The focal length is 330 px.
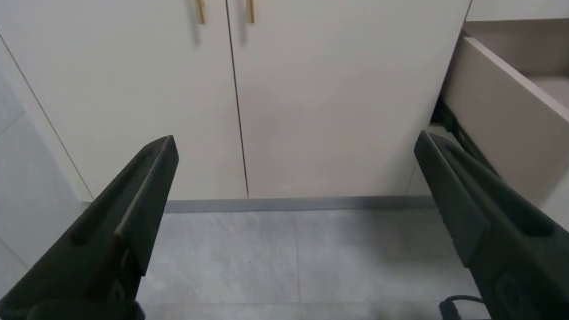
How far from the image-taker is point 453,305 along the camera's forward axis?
29.06 inches

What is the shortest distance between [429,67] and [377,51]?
115 millimetres

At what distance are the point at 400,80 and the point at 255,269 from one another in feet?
1.84

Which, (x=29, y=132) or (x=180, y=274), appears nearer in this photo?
(x=29, y=132)

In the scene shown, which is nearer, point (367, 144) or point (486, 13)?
point (486, 13)

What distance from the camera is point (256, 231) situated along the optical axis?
916 millimetres

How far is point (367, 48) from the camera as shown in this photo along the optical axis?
0.61 metres

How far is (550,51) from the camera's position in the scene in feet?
2.42

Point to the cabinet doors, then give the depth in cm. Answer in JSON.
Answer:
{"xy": [225, 75], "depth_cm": 62.6}

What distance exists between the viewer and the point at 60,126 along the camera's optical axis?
26.61 inches

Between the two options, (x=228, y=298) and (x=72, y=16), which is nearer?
(x=72, y=16)

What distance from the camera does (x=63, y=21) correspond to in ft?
1.77

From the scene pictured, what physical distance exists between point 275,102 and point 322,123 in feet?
0.38

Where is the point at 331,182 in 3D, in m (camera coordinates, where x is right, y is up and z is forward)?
(0.119, -0.058, 0.836)

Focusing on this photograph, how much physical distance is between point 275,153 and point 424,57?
0.37m

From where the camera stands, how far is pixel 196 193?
838 mm

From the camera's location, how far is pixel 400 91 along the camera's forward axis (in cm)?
66.9

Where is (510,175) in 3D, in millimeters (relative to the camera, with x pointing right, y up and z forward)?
(359, -25, 520)
